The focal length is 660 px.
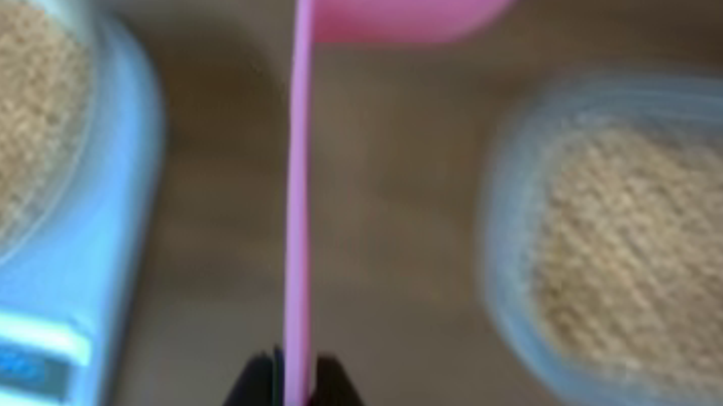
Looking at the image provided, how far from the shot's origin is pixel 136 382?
1.021 ft

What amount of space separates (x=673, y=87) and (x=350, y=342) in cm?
17.1

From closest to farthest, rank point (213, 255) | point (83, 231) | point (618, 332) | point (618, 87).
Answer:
point (618, 87), point (618, 332), point (83, 231), point (213, 255)

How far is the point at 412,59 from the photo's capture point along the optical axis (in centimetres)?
32.0

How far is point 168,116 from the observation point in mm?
321

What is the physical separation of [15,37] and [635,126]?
0.875 feet

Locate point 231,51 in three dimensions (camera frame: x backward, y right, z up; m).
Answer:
(-0.323, -0.066, 0.077)

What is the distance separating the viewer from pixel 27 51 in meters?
0.274

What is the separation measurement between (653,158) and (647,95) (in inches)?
1.60

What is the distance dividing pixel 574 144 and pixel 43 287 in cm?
23.9

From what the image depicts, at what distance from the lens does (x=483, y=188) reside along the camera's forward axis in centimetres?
31.4

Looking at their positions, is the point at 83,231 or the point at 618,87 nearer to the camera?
the point at 618,87

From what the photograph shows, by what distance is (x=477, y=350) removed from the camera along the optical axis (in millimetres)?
308

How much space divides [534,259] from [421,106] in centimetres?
10.1

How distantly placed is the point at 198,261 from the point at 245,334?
4.1 centimetres

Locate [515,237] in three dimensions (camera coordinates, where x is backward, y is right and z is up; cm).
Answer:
(-24.0, 5.4, -1.2)

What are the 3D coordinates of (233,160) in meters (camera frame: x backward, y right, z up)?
(-0.318, -0.064, 0.021)

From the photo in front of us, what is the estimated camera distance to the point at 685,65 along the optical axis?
0.315 metres

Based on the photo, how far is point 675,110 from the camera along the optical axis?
25.5cm

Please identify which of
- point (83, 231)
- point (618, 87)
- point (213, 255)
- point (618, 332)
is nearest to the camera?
point (618, 87)

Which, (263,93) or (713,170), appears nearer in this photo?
(713,170)

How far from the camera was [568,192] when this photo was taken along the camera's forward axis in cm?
26.8
